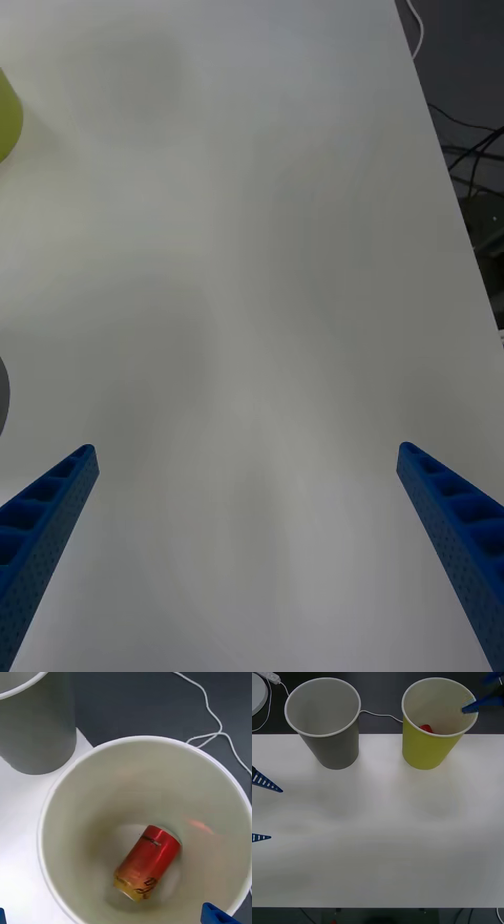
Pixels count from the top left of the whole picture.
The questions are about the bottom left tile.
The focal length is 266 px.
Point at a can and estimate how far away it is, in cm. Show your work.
Location: (147, 863)
Endpoints: (124, 894), (168, 832)
Span in pixels = sqrt((168 - 124)^2 + (894 - 832)^2) = 76 px
Actual span: about 11.7 cm
Distance = focal length * actual span / span in pixels = 266 * 11.7 / 76 = 40.9 cm
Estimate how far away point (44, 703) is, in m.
0.346
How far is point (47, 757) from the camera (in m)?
0.483
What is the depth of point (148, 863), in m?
0.408
